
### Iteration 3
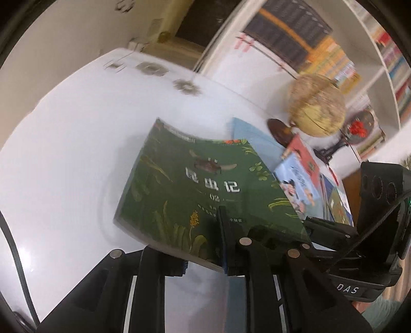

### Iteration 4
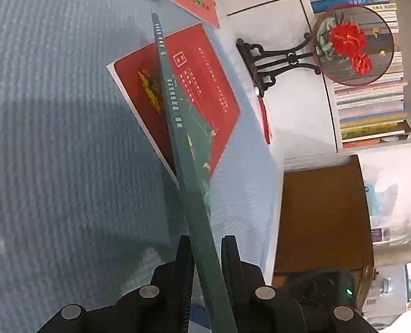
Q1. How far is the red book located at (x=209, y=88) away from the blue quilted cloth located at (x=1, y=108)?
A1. Approximately 26.6cm.

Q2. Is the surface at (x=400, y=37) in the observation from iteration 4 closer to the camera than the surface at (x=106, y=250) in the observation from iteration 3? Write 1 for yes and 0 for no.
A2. 0

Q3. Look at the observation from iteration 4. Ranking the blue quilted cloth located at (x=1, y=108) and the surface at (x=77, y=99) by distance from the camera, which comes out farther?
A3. The surface at (x=77, y=99).

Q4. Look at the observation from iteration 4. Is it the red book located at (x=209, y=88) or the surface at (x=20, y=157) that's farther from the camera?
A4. The red book located at (x=209, y=88).

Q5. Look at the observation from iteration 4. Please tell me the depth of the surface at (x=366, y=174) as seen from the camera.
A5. Approximately 73.4cm.

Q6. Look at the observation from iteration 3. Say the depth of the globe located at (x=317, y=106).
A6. Approximately 28.1cm.

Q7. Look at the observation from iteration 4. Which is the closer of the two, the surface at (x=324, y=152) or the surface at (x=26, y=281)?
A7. The surface at (x=26, y=281).

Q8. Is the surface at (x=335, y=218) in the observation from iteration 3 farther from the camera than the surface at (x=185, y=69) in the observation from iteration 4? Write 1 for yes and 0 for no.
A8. 1

